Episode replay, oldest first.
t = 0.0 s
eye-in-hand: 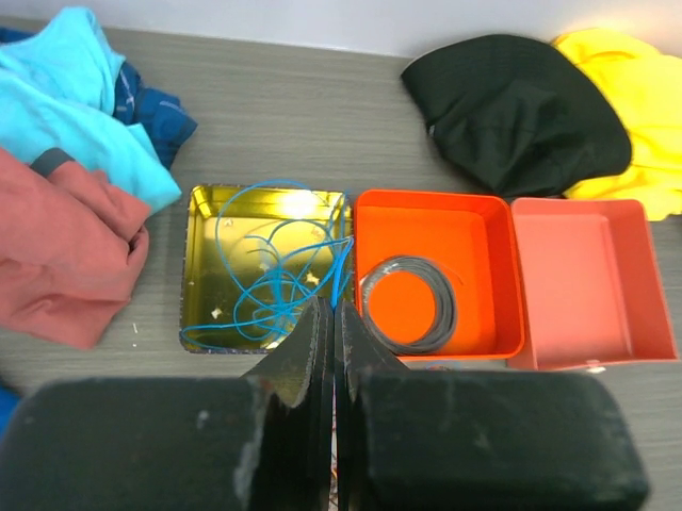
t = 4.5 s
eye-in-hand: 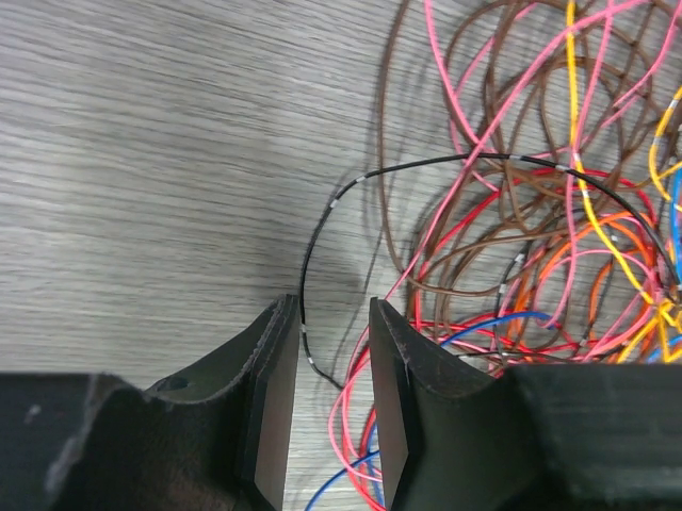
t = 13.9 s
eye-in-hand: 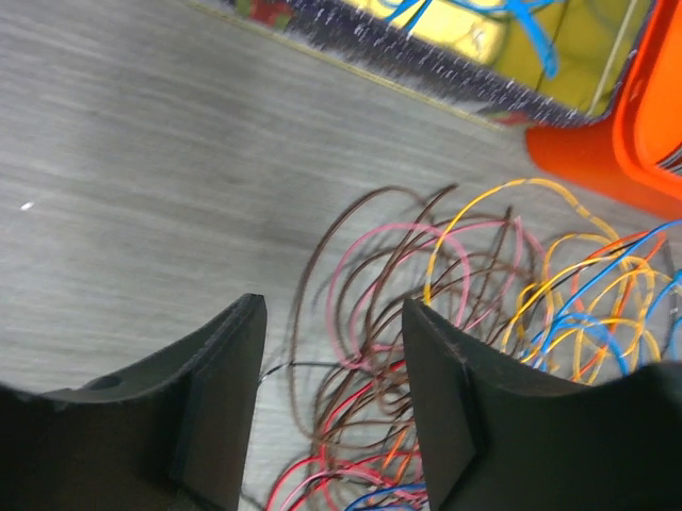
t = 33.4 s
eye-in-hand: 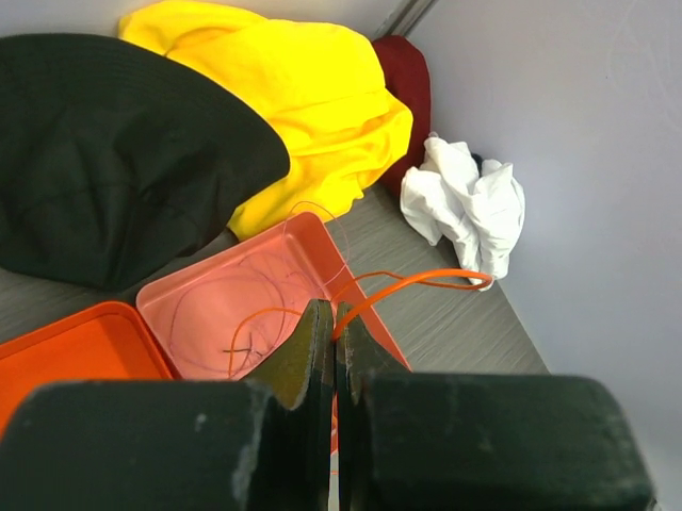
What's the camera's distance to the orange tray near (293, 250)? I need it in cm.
Roughly 45.2 centimetres.
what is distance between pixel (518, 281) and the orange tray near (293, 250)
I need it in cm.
Roughly 35.5 centimetres.
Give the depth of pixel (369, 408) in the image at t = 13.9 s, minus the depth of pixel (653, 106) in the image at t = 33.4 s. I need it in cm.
-21.8 centimetres.
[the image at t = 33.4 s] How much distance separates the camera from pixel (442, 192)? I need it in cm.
Roughly 48.9 centimetres.
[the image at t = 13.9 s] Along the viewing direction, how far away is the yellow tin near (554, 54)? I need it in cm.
Roughly 18.6 centimetres.
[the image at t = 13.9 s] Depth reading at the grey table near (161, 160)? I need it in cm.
Roughly 16.6 centimetres.
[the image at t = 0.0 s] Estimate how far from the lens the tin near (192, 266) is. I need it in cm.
Roughly 44.1 centimetres.
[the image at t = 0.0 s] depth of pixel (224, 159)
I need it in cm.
Roughly 49.6 centimetres.
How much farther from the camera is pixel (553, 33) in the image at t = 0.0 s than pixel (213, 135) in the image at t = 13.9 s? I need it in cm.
36.7 centimetres.
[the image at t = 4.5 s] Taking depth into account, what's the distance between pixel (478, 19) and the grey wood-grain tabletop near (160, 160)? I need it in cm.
Roughly 11.5 centimetres.
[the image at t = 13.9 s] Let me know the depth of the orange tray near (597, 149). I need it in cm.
Roughly 17.2 centimetres.
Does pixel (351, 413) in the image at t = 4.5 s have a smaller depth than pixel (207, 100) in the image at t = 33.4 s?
Yep.
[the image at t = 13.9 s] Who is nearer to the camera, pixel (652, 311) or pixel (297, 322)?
Pixel (297, 322).
